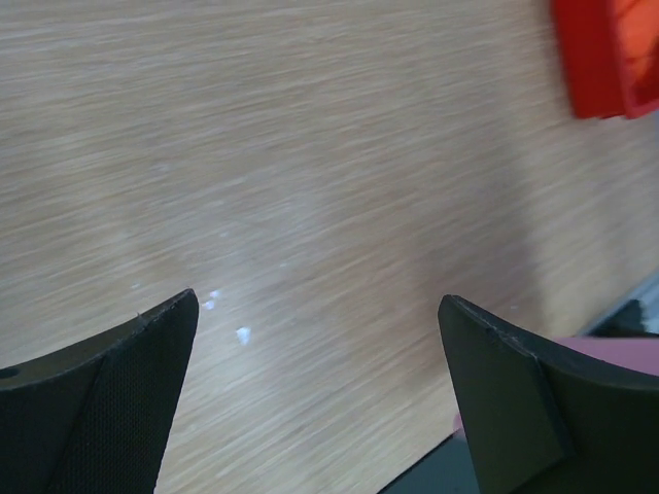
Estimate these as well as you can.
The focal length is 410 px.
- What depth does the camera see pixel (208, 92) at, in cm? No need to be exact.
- 34 centimetres from the camera.
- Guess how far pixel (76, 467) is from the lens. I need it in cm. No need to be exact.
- I'd estimate 8 centimetres.
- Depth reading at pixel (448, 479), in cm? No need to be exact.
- It's roughly 46 centimetres from the lens.
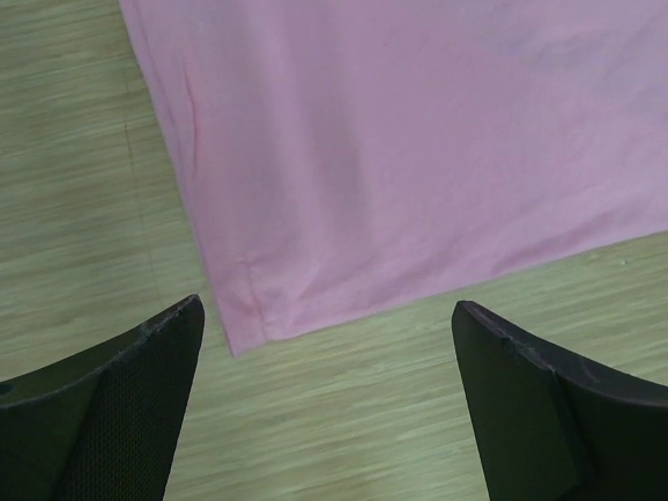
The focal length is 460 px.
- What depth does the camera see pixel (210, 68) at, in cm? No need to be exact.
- 22 centimetres from the camera.
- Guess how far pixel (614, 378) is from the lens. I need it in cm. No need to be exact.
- I'd estimate 8 centimetres.
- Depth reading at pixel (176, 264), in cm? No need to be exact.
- It's roughly 24 centimetres from the lens.
